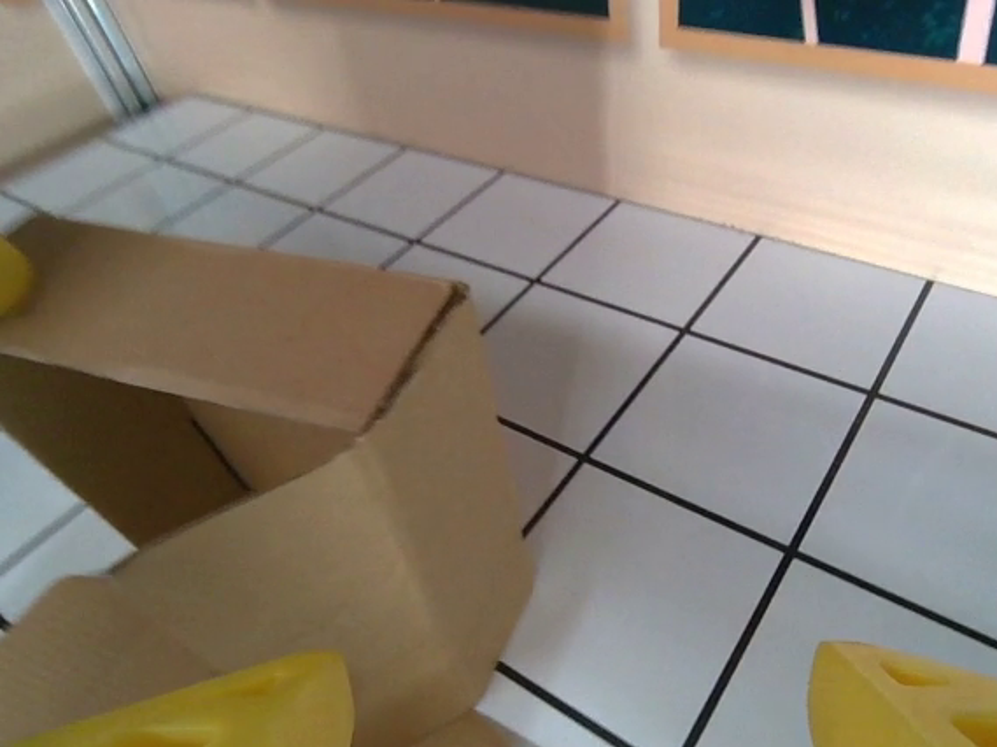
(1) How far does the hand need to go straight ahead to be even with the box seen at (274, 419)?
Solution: approximately 6.9 cm
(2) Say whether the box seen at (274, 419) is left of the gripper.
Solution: yes
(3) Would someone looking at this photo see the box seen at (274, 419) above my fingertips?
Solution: yes
